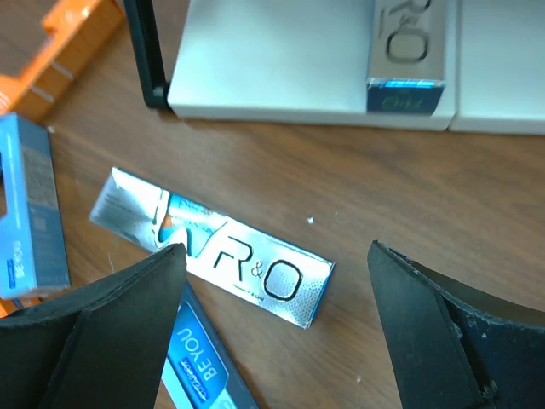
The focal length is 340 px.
### Would the centre of the photo get closer to the orange carton @ [78, 25] if the orange carton @ [78, 25] were nudged slightly leftward?
no

### To slip past the orange carton @ [78, 25] without contact, should the gripper travel along the left or right part of the frame?
right

### If I flick the blue carton @ [32, 253] sideways toward whichever left-or-right border of the image is farthest, does it go right or left?
right

### If a printed copy of the photo were rotated by 180 degrees twice, where would the blue carton @ [32, 253] be, right or left?
left

